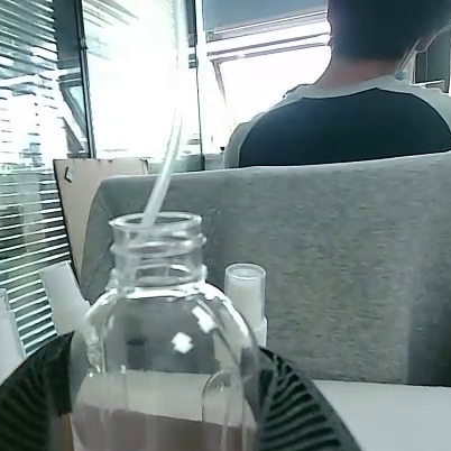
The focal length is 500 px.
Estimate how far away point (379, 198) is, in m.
0.48
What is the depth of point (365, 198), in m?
0.48
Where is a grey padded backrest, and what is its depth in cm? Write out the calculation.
Pixel: (386, 258)
Opposite edges: (342, 164), (342, 378)
Size in the image = 378 - 164 = 214 px
Actual size ~ 21.9 cm
Distance = focal length * actual size / size in the image = 500 * 21.9 / 214 = 51.2 cm
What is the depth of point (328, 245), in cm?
50.6
